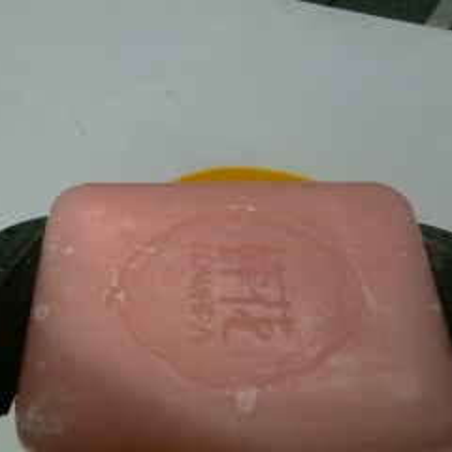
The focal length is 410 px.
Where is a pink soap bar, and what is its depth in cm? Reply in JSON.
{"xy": [236, 328], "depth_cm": 6.8}
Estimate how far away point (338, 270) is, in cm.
7.4
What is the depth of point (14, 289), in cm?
7.4
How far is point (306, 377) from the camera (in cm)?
6.4
